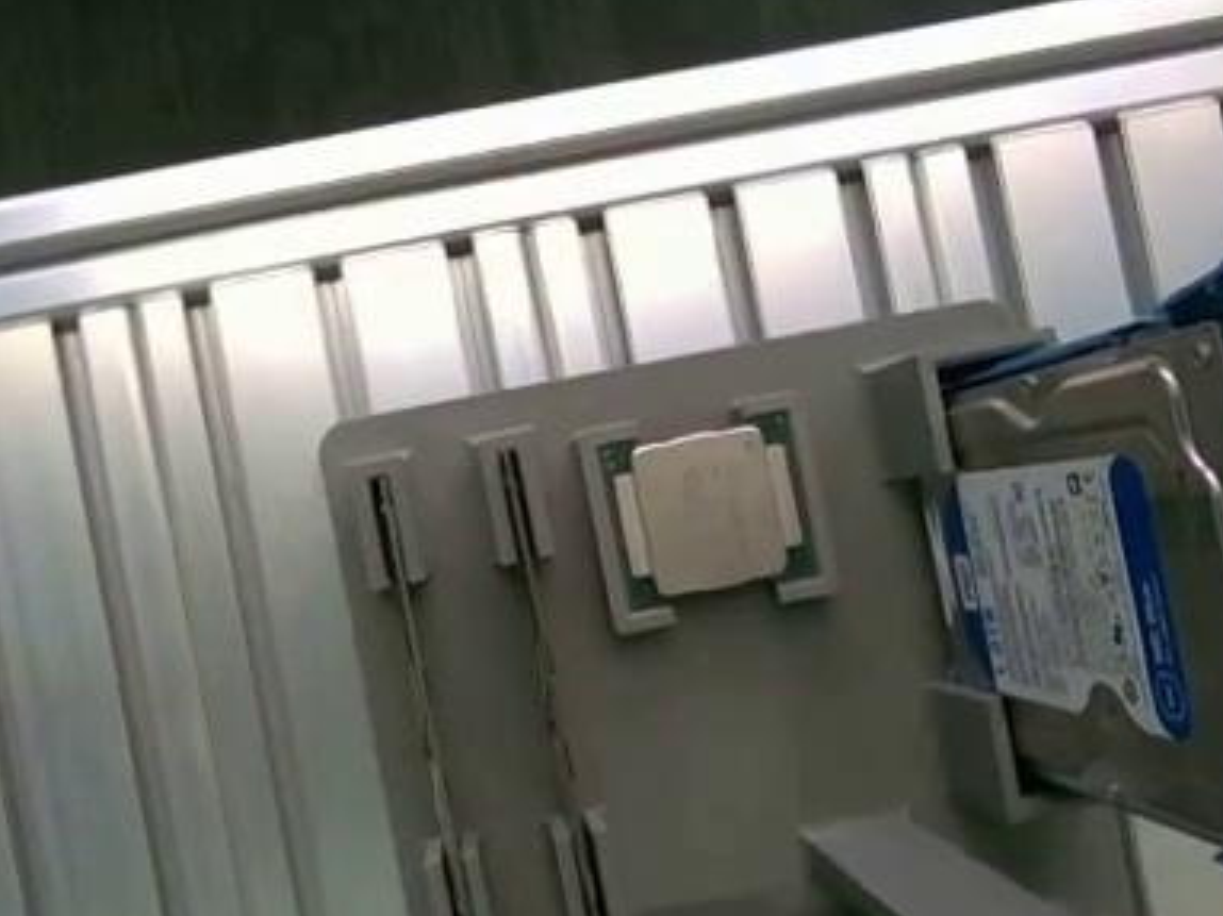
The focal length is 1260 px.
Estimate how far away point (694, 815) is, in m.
0.362
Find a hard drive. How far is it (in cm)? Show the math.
Pixel: (1167, 579)
Endpoints: (1138, 329), (1212, 841)
Size in the image = √((1212 − 1138)² + (841 − 329)²) = 517 px
Actual size ≈ 10.3 cm
Distance from the camera = focal length × actual size / size in the image = 1260 × 10.3 / 517 = 25.1 cm
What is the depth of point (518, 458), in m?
0.343
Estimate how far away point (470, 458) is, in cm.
36.6
